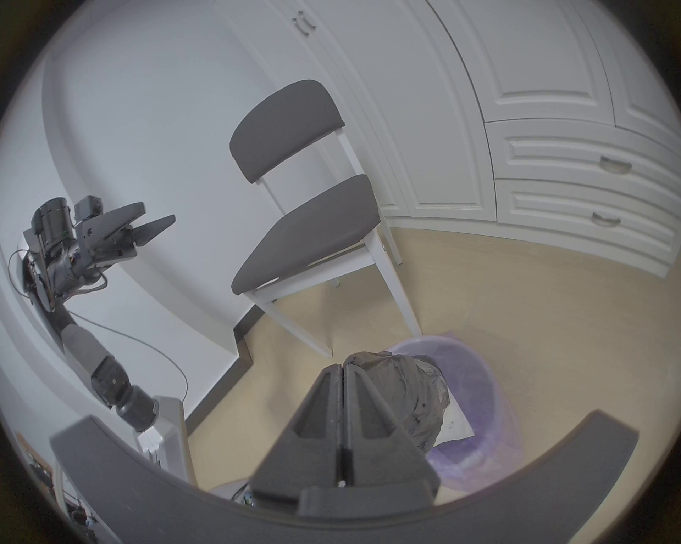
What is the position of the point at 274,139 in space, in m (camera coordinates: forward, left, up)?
(0.484, 0.208, 0.422)

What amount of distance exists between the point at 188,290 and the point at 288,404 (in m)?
0.796

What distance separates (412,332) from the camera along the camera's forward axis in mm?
498

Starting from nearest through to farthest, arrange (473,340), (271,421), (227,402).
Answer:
(473,340) → (271,421) → (227,402)

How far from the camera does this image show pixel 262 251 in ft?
1.512

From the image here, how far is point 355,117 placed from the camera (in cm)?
60.8

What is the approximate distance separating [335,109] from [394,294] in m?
0.536

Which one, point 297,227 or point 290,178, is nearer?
point 297,227

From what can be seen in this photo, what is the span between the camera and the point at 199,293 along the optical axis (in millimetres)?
874

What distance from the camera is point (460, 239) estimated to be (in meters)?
0.711

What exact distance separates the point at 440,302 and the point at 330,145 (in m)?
0.876

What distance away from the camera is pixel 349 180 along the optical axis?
53.3cm

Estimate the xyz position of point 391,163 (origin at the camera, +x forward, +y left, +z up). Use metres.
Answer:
(0.695, -0.215, 0.461)

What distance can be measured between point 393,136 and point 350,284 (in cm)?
66.6

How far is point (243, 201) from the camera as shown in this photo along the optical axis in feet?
3.042

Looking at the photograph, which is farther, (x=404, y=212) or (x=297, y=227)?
(x=404, y=212)

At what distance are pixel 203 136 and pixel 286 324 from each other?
1.071 metres

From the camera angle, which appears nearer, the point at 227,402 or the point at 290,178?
the point at 227,402

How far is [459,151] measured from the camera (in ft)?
1.546

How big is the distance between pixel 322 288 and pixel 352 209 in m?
0.689

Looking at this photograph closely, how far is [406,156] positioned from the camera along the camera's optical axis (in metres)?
0.625

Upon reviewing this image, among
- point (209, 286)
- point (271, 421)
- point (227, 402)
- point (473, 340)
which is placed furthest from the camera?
point (209, 286)

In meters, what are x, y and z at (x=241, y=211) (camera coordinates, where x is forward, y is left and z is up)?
(0.933, 0.560, 0.342)
